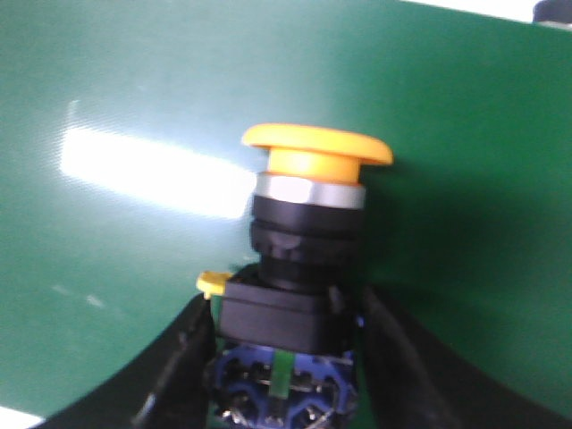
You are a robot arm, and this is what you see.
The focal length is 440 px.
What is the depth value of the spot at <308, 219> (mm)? Approx. 97 millimeters.
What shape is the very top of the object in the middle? It is wide and rounded, flaring out past the narrower neck below it.
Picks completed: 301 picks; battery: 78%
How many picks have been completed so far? So far, 301 picks have been completed.
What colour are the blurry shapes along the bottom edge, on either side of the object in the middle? Dark, nearly black
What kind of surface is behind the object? A smooth, shiny green surface
